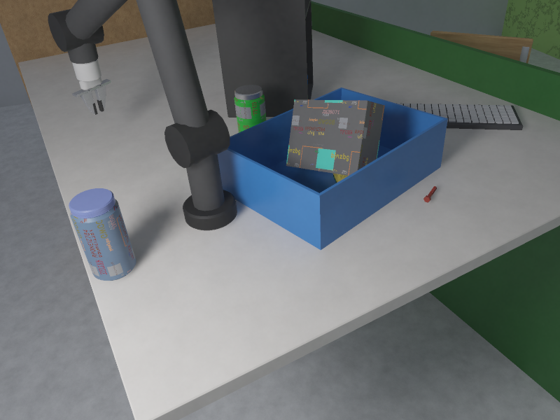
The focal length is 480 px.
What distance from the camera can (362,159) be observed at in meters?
0.943

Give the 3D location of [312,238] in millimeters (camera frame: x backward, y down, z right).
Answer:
(-881, 52, 60)

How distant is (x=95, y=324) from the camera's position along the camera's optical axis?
1.972 m

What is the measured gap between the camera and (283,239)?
0.911 meters

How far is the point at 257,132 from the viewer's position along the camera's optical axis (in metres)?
1.063

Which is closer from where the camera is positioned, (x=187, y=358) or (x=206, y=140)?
(x=187, y=358)

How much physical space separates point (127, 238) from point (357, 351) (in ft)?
3.903

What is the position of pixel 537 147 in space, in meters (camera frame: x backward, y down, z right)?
(-1.137, -0.149, 0.614)

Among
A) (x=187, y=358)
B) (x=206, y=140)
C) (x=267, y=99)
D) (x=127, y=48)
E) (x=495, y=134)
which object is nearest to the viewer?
(x=187, y=358)

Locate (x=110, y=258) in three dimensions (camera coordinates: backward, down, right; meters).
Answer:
(-0.814, 0.083, -0.289)

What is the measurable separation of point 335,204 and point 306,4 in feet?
2.451

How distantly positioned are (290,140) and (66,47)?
1.759 ft

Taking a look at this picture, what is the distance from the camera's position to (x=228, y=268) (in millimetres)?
854

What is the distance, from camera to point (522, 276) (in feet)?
5.000

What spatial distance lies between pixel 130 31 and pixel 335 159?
1.583 meters

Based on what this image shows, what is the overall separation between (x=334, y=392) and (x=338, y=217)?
98.6cm

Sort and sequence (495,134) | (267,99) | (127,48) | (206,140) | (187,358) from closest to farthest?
(187,358) < (206,140) < (495,134) < (267,99) < (127,48)

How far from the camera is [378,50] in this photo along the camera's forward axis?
5.841ft

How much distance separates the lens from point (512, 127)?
1211 millimetres

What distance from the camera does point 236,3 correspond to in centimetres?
121.2

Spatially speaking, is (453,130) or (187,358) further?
(453,130)

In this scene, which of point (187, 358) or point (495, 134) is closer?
point (187, 358)

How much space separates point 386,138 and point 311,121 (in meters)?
0.238
